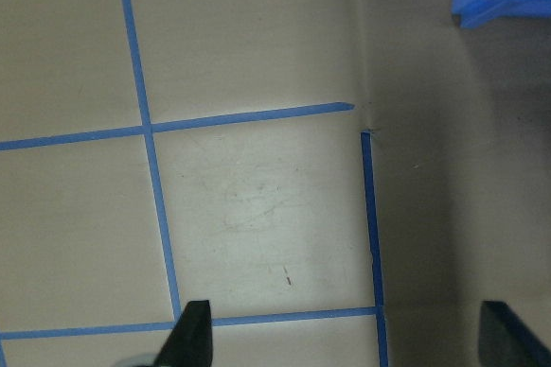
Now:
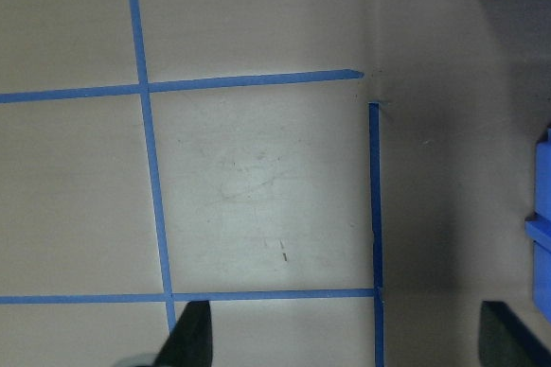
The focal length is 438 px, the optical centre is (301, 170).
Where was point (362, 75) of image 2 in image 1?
[352, 106]
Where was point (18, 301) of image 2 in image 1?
[35, 335]
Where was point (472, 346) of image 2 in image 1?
[472, 357]
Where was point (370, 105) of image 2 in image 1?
[362, 134]
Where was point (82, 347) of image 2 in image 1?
out of view
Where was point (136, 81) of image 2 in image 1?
[140, 123]
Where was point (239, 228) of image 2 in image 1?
[243, 256]
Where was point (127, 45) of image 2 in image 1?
[129, 89]
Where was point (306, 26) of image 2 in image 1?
[297, 64]
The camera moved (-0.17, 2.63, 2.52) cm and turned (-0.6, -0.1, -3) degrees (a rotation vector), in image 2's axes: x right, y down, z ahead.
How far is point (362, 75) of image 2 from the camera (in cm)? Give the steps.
In image 1: (352, 106)
Lens distortion: small
Corrected for the turn = (352, 106) rotated by (0.6, 0.1, 3) degrees = (356, 104)
Shift in y = 104 − 75 = 29 px
Pixels from centre = 104 − 170 = -66 px
Depth = (focal length × move down − pixels from centre × move ahead) ÷ shift = (438 × 2.63 − (-66) × 2.52) ÷ 29 = (1151.94 − (-166.32)) ÷ 29 = 1318.26 ÷ 29 = 45.5 cm
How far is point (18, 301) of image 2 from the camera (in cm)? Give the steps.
In image 1: (35, 335)
Lens distortion: small
Corrected for the turn = (35, 335) rotated by (0.6, 0.1, 3) degrees = (29, 316)
Shift in y = 316 − 301 = 15 px
Pixels from centre = 316 − 170 = 146 px
Depth = (focal length × move down − pixels from centre × move ahead) ÷ shift = (438 × 2.63 − 146 × 2.52) ÷ 15 = (1151.94 − 367.92) ÷ 15 = 784.02 ÷ 15 = 52.3 cm
